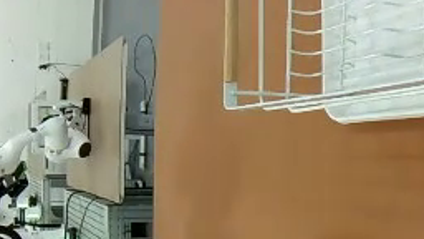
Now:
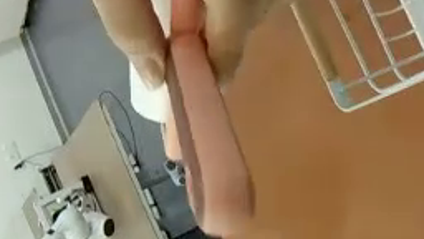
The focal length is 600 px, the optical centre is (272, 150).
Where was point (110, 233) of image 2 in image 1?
[83, 155]
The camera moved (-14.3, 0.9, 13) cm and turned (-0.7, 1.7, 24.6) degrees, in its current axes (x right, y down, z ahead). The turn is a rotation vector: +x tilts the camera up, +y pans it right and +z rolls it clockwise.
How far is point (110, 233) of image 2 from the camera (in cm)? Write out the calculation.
Match in image 1: (83, 155)
Lens distortion: too large to triangulate
Depth by eye ~ 217.8 cm
